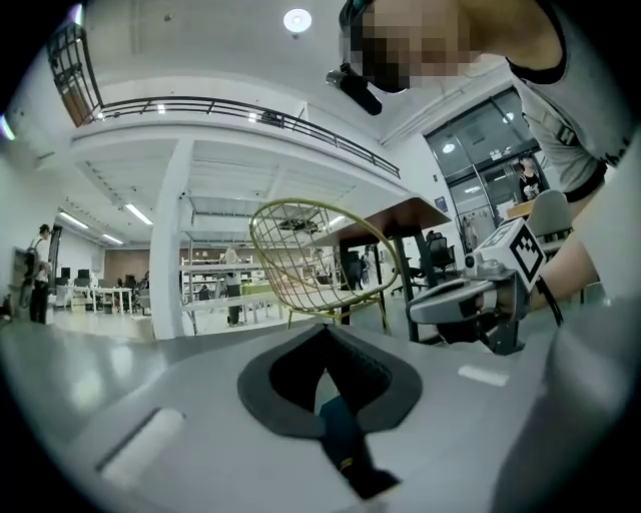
<question>distance from the point at (273, 151) to the dark table @ (386, 217)?</question>
<answer>2.07 m.</answer>
<question>distance the point at (273, 115) and the point at (435, 239)</question>
<answer>4.34 m.</answer>
<question>Estimate the distance between the camera and the dark table @ (386, 217).</question>
<answer>0.51 m.</answer>
<question>Which one's further back, the point at (273, 151) or the point at (415, 134)?</question>
<answer>The point at (415, 134).</answer>
<question>Along the viewing direction, how far away is the point at (295, 187)?</question>
<answer>3.20 m.</answer>
<question>How far does the point at (260, 163) lie from the point of view of this shot?</question>
<answer>2.31 m.</answer>
